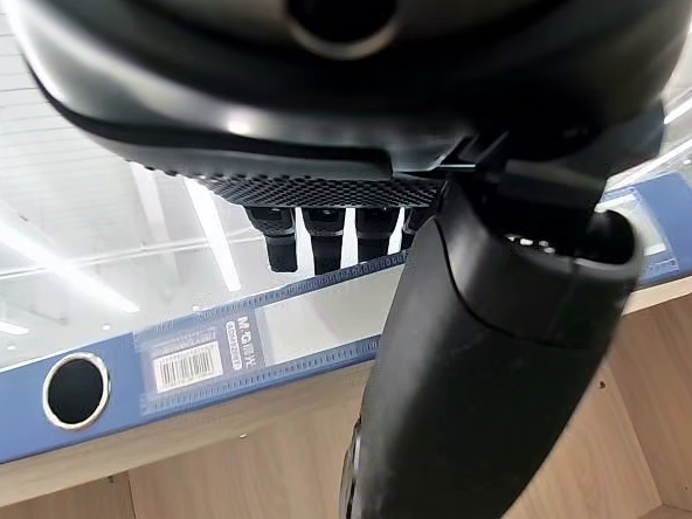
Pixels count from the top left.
<question>How far is the spot at (123,402) from where the picture was taken?</question>
<answer>Approx. 10.8 centimetres.</answer>
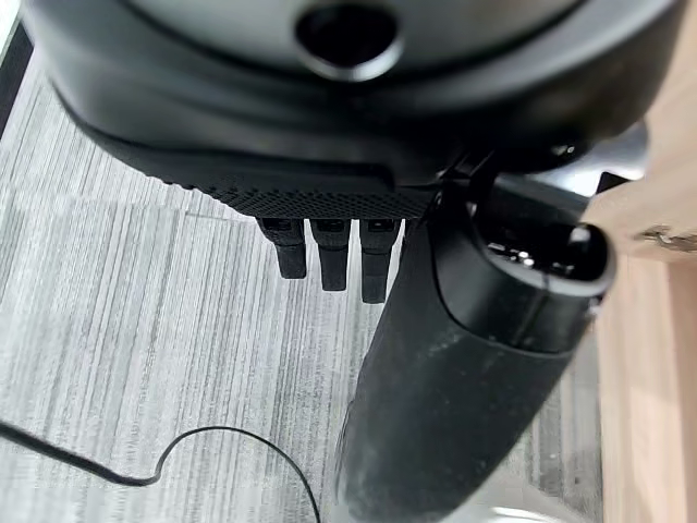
<question>How far is the spot at (319,324) from where the picture was taken?</question>
<answer>Approx. 54.2 centimetres.</answer>
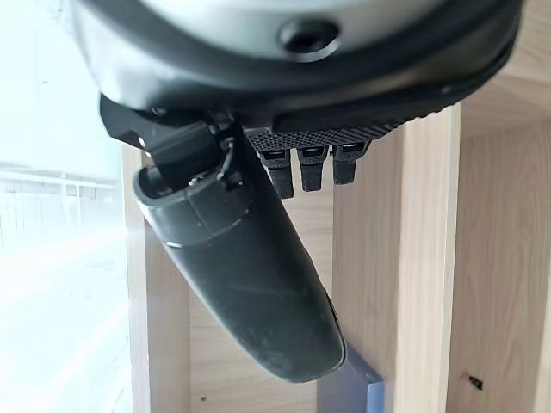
<question>How far is the spot at (147,377) from where the picture was taken?</question>
<answer>Approx. 21.4 centimetres.</answer>
